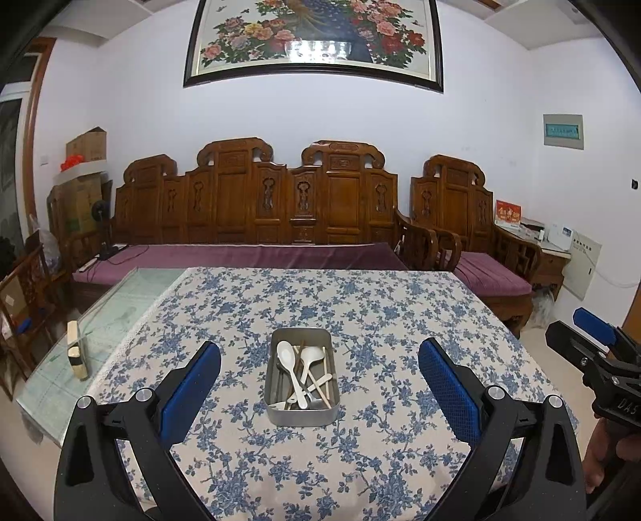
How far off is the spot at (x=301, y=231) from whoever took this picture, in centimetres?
149.8

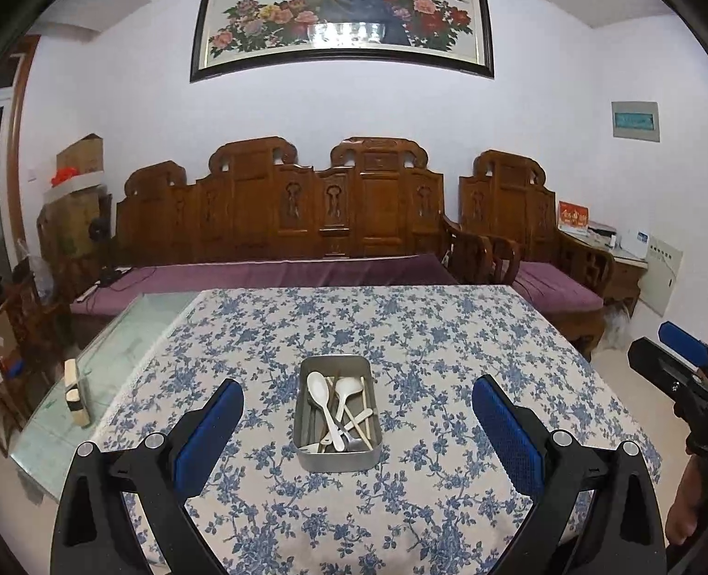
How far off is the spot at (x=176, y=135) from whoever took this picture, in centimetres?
132.4

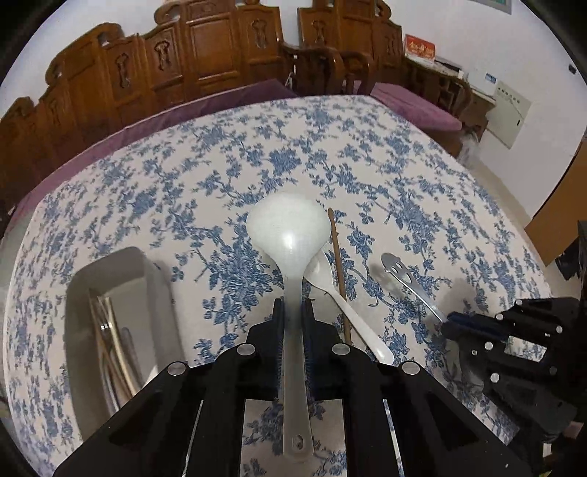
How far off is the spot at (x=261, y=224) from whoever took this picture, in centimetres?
14.1

